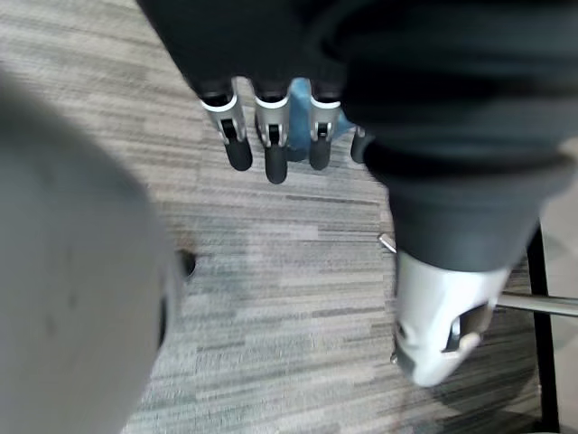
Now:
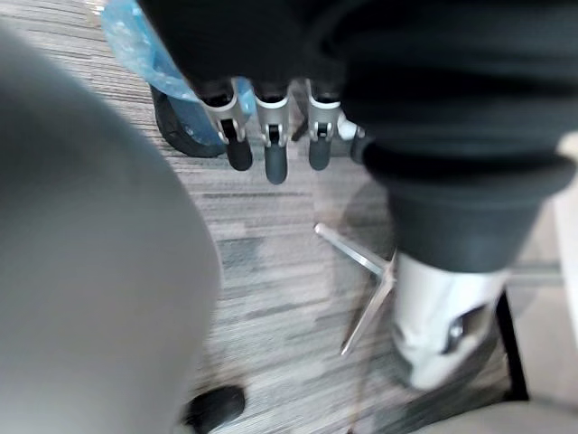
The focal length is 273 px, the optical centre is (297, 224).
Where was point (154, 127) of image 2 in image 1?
[251, 127]
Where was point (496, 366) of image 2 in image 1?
[529, 396]
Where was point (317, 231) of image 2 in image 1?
[381, 240]
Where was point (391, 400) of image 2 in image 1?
[431, 414]
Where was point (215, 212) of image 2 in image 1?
[294, 213]
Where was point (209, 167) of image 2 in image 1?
[294, 171]
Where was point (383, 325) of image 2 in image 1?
hidden
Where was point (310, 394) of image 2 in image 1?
[359, 396]
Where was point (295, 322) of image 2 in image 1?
[353, 326]
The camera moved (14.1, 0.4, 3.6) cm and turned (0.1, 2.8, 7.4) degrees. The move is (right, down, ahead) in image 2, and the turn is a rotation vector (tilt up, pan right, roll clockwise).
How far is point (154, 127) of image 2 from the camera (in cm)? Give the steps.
In image 1: (251, 127)
Lens distortion: small
Corrected for the turn = (251, 127) rotated by (-0.1, -2.8, -7.4) degrees = (225, 134)
Disparity in x = 225 - 154 = 71 px
Pixels from centre = 225 - 297 = -72 px
Depth = (focal length * move right - pixels from centre * move ahead) / disparity = (273 * 14.1 - (-72) * 3.6) / 71 = (3849.3 - (-259.2)) / 71 = 4108.5 / 71 = 57.9 cm
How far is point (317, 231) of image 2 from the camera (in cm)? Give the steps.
In image 1: (381, 240)
Lens distortion: small
Corrected for the turn = (381, 240) rotated by (-0.1, -2.8, -7.4) degrees = (368, 230)
Disparity in x = 368 - 317 = 51 px
Pixels from centre = 368 - 297 = 71 px
Depth = (focal length * move right - pixels from centre * move ahead) / disparity = (273 * 14.1 - 71 * 3.6) / 51 = (3849.3 - 255.6) / 51 = 3593.7 / 51 = 70.5 cm
